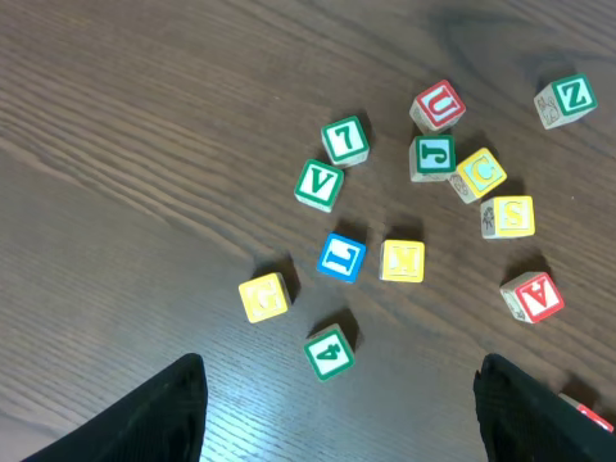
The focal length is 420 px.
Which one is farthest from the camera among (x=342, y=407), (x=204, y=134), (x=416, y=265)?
(x=204, y=134)

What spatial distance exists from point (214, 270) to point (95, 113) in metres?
0.171

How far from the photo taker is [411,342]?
1.085 ft

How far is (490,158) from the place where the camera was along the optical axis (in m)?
0.310

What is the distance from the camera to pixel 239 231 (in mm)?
350

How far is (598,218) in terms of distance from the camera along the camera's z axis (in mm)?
328

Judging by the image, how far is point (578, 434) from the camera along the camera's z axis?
0.057m

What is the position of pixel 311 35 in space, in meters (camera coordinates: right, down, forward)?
(0.003, -0.170, 0.362)

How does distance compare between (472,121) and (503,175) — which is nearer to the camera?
(503,175)

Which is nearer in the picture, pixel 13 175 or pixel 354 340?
pixel 354 340

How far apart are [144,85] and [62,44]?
8.4cm

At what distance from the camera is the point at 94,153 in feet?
1.199

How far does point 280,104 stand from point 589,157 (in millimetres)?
266

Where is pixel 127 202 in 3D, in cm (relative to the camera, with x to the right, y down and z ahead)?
(-15.0, -2.4, 35.9)

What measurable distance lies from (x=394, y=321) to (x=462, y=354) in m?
0.061

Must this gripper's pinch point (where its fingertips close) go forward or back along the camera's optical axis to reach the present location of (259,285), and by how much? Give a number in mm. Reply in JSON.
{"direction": "forward", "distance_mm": 219}

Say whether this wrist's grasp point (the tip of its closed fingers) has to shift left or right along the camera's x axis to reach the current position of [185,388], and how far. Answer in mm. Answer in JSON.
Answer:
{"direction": "left", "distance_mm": 31}

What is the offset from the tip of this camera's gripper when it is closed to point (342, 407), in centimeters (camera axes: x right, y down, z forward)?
(2.2, 10.7, 23.5)

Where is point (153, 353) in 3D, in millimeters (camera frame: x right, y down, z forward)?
(-124, 99, 346)

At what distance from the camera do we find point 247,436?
33.4 centimetres

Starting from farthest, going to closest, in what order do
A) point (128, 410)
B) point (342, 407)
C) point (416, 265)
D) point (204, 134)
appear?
point (204, 134), point (342, 407), point (416, 265), point (128, 410)

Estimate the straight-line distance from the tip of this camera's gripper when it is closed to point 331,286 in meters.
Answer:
0.245

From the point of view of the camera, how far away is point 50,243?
0.361 meters

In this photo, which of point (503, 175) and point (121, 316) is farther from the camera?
point (121, 316)

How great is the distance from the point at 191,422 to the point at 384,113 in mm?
310

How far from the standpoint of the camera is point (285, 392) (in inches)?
13.18

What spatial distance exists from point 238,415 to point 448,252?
21.4cm
